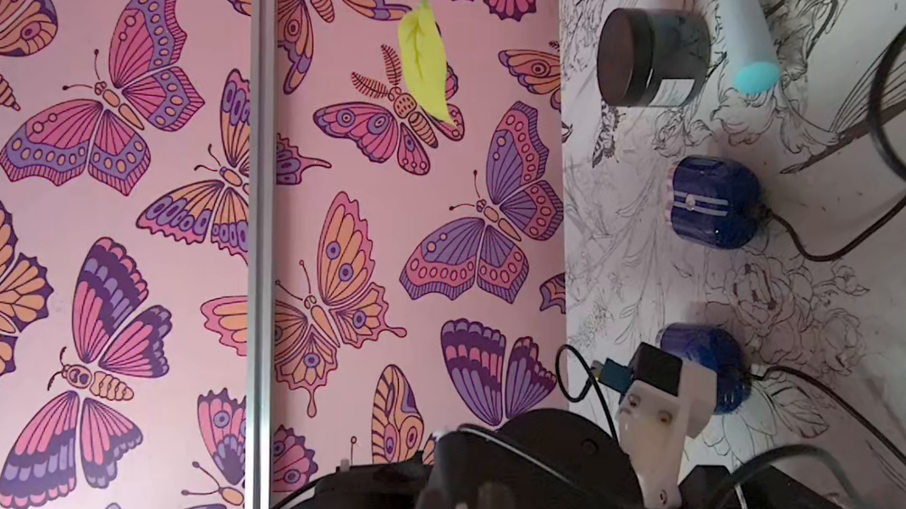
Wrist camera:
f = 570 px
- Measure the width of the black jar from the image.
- 80 mm.
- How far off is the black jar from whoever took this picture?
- 411 mm.
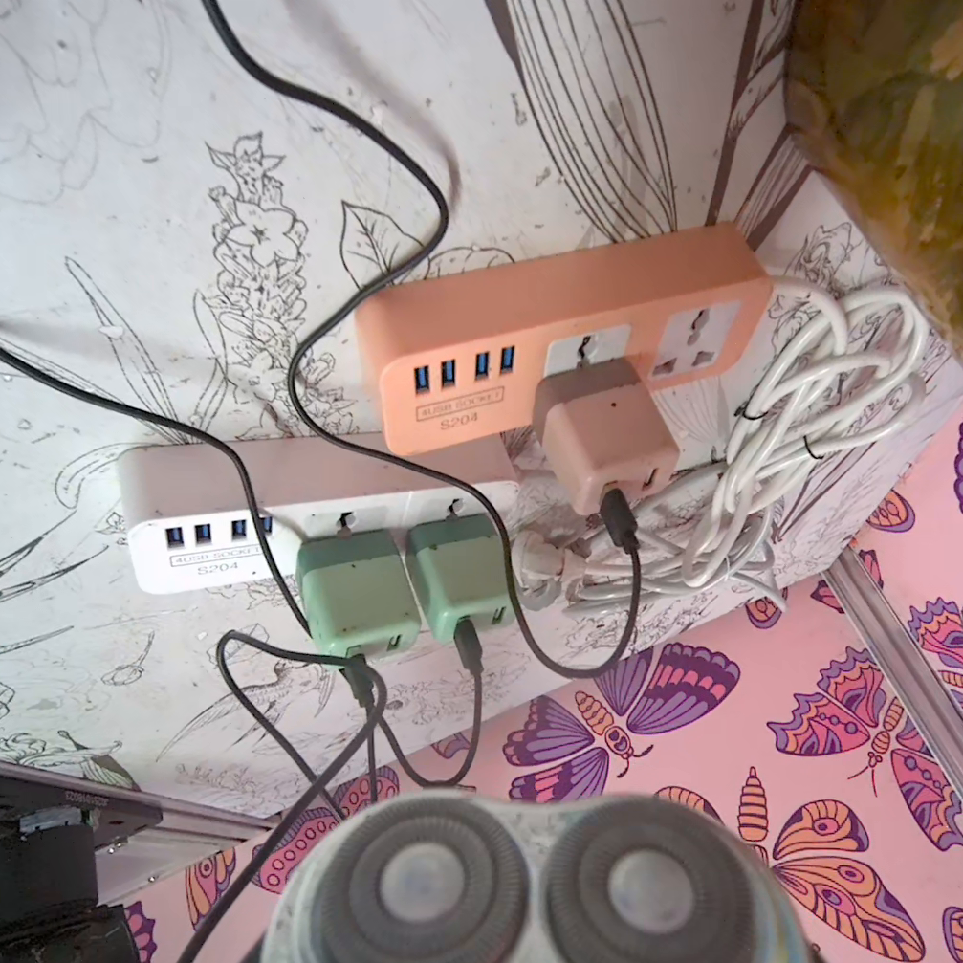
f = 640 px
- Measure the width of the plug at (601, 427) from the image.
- 44 mm.
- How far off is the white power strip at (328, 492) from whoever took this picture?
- 255 mm.
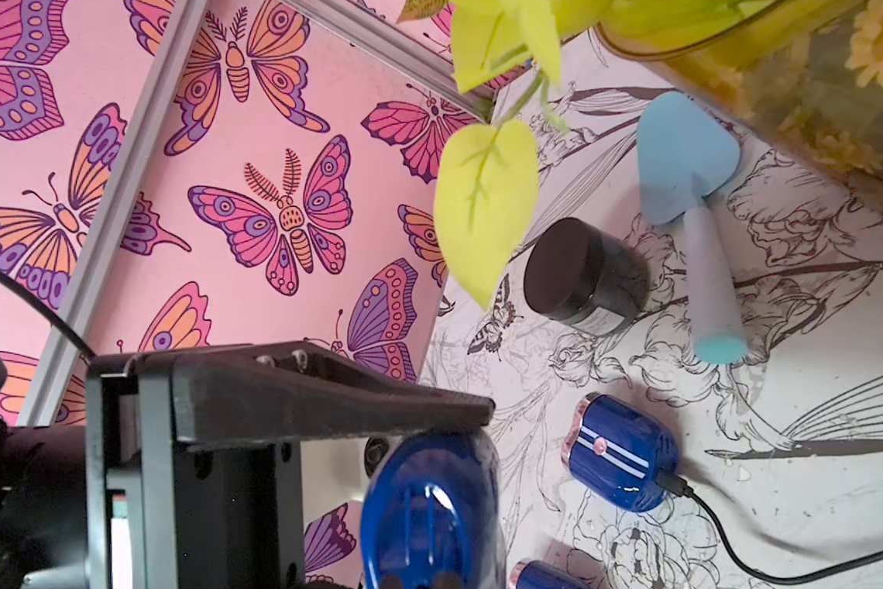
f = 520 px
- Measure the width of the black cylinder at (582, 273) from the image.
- 86 mm.
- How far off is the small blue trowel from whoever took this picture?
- 364 mm.
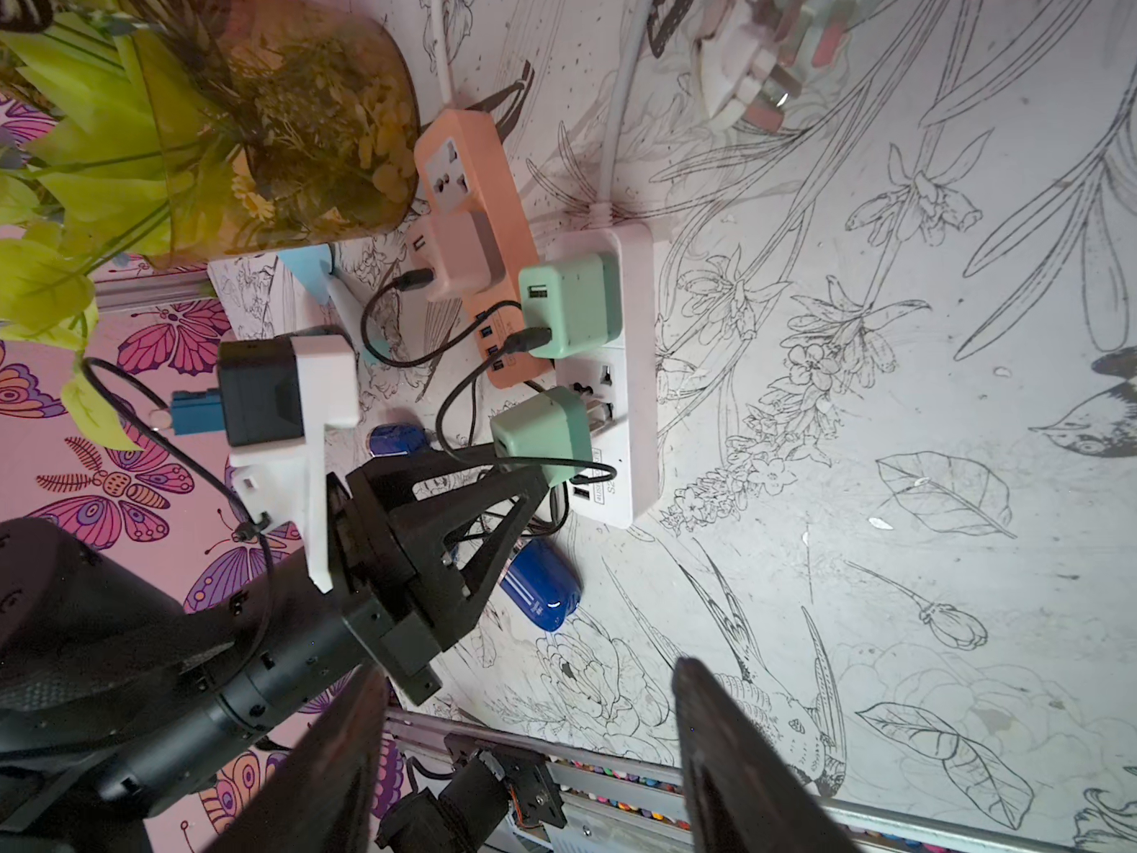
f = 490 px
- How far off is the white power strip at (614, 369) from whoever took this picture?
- 258 mm.
